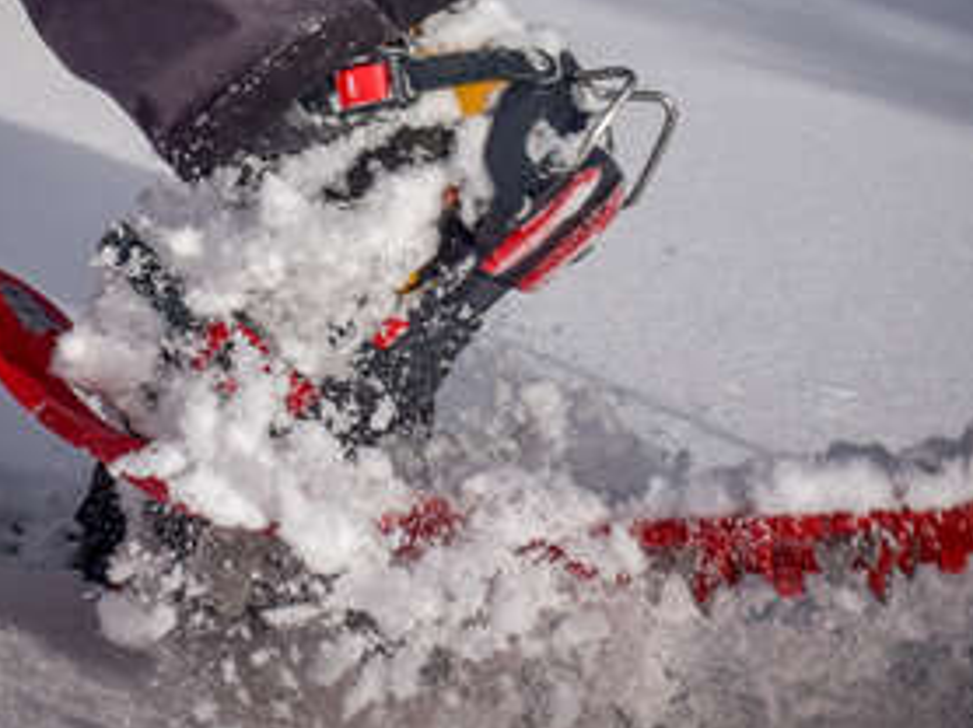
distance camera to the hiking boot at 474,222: 746 millimetres
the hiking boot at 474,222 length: 296 millimetres
